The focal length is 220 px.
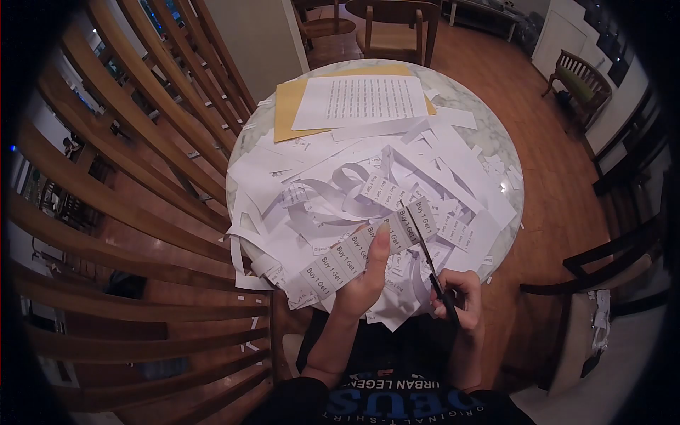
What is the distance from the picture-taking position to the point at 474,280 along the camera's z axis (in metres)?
0.224

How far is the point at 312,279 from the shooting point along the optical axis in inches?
7.81

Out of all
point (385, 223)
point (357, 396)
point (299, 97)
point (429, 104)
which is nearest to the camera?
point (385, 223)

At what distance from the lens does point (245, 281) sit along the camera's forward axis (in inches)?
15.48

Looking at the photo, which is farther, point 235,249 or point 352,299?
point 235,249

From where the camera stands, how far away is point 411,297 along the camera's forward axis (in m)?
0.317

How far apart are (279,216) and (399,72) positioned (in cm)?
49.3

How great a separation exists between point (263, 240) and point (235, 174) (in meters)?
0.181

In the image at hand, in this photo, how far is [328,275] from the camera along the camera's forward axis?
7.99 inches

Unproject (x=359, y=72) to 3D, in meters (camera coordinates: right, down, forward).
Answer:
(0.045, -0.407, 0.508)

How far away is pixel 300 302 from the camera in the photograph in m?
0.335

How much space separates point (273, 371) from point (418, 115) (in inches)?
44.74

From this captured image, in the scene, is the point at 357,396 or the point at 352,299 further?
the point at 357,396

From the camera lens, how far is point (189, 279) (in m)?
0.504

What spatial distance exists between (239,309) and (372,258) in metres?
0.659

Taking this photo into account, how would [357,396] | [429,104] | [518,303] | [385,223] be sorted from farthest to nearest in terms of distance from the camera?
[518,303], [429,104], [357,396], [385,223]

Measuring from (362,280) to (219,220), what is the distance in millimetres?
590

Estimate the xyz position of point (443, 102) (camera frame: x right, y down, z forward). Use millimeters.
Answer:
(248, -288, 444)

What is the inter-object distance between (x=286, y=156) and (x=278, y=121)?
119mm

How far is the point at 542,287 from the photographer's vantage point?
803mm

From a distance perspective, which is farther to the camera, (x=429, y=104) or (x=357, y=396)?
(x=429, y=104)

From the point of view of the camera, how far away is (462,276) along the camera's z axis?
232 mm

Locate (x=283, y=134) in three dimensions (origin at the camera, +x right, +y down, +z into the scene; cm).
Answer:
(-13.5, -19.1, 45.4)
